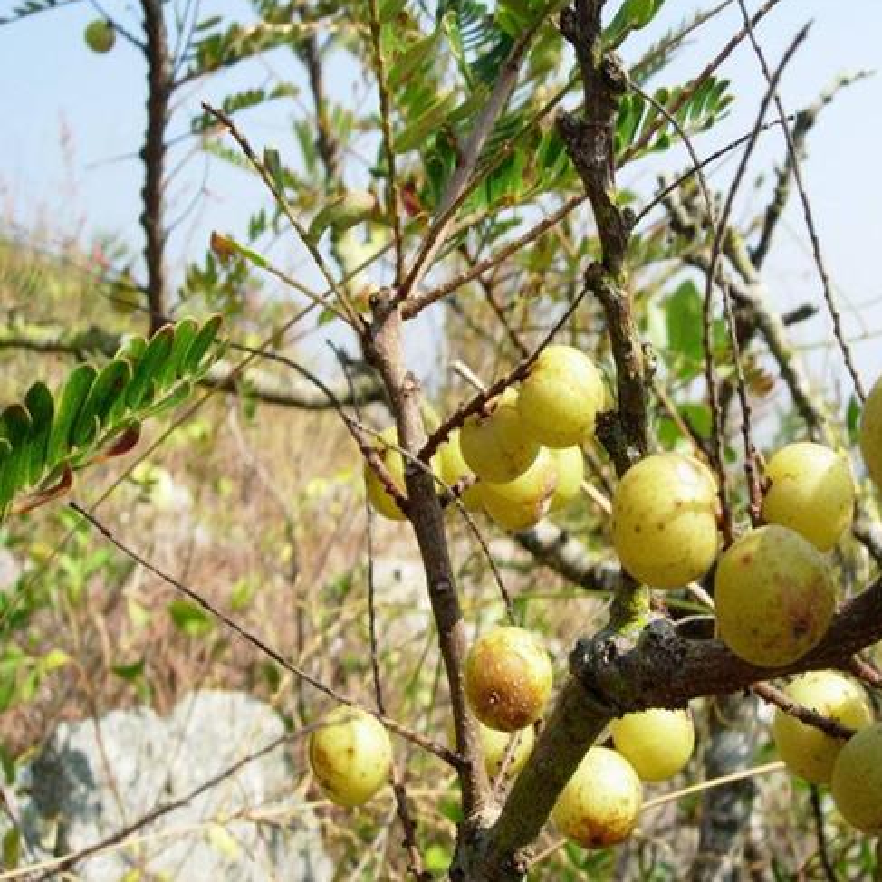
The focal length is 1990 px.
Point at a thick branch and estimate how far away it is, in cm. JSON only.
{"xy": [430, 540], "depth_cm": 37.1}
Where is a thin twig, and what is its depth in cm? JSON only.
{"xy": [258, 640], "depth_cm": 34.9}
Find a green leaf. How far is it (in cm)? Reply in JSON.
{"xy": [38, 430], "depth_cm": 36.9}
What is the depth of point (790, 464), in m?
0.319
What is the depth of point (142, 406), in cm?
38.2
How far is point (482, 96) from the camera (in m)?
0.405
